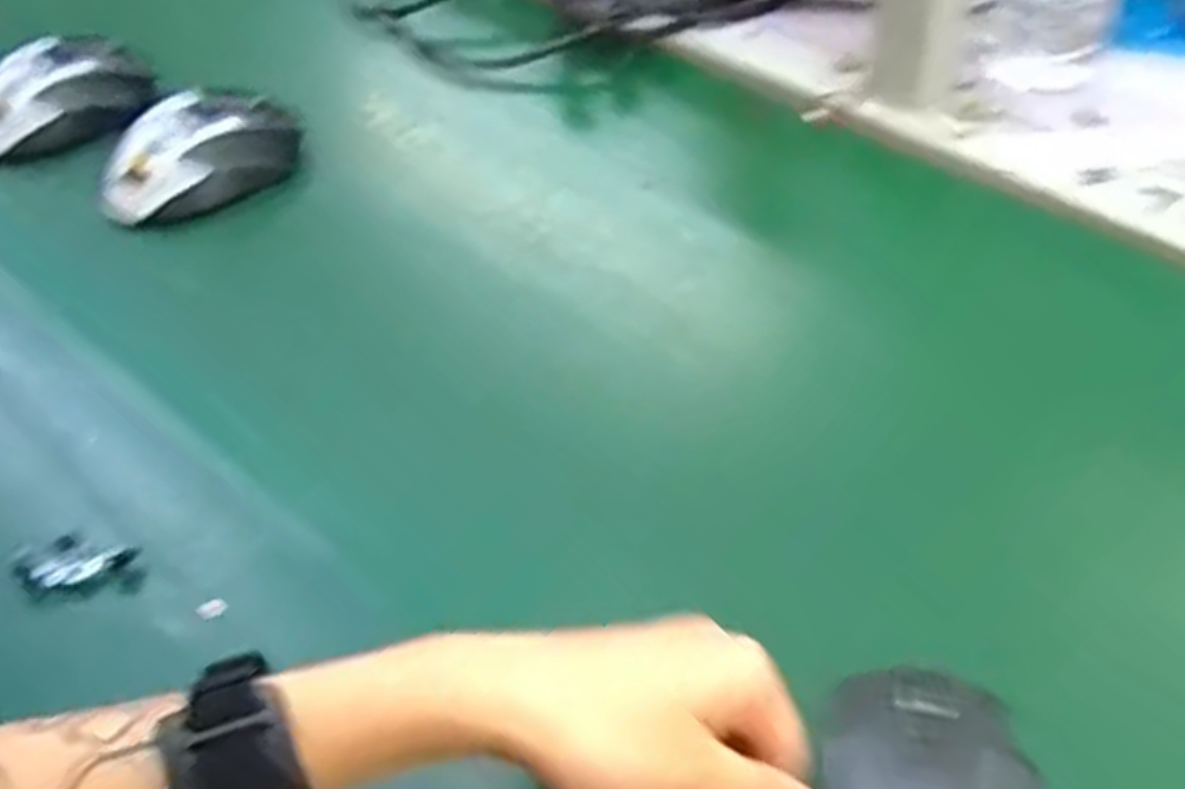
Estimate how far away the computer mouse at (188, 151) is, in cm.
71.6
